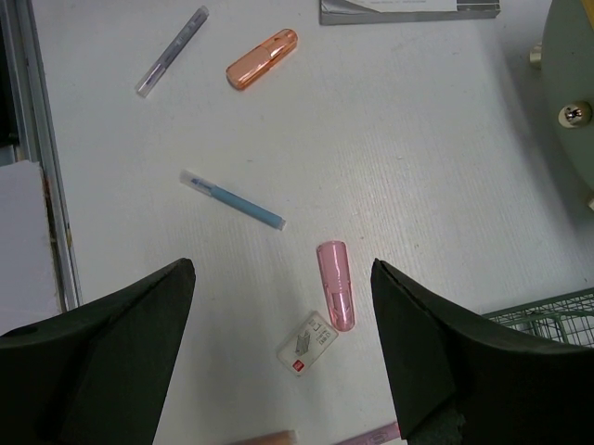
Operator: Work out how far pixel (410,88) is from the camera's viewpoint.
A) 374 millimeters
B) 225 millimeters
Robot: A
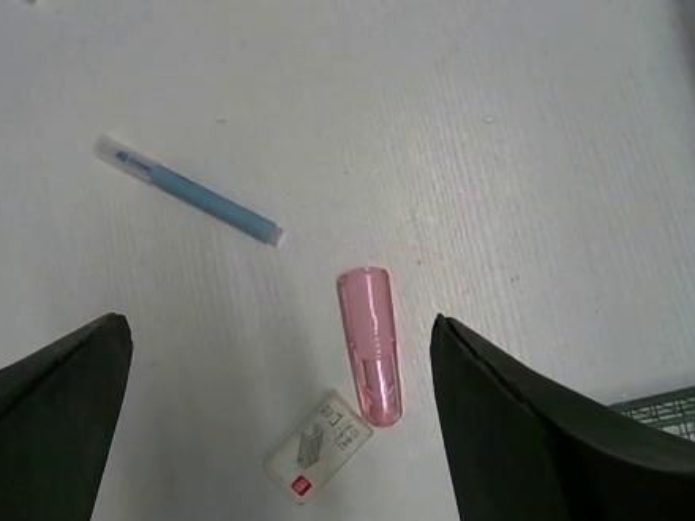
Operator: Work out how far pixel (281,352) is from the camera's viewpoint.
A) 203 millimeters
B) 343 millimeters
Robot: B
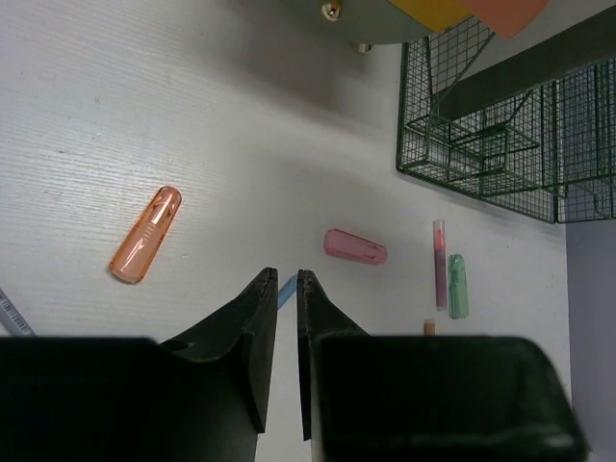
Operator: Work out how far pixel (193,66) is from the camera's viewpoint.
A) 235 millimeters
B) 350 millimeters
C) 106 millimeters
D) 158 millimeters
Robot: B
